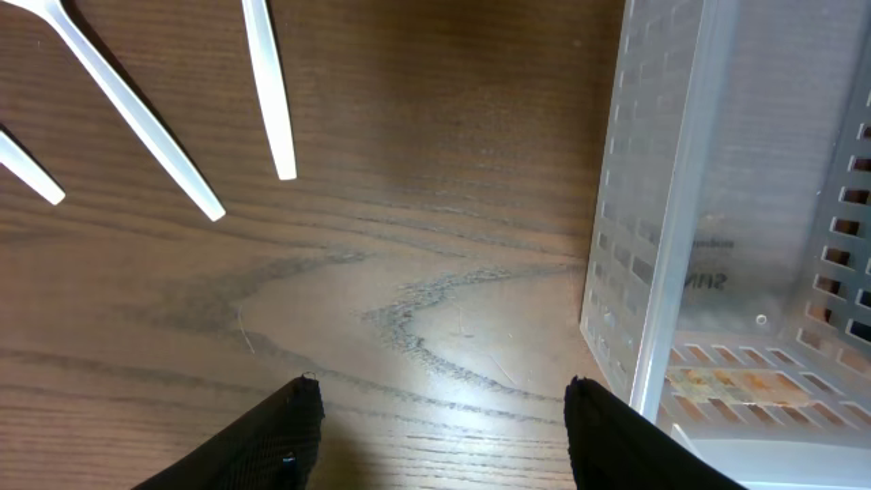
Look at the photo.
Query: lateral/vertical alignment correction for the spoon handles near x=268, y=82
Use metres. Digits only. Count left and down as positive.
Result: 0.073, -0.052
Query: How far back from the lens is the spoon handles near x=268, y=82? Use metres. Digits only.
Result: 0.189
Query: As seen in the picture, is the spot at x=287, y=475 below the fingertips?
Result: yes
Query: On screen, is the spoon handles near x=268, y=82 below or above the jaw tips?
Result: above
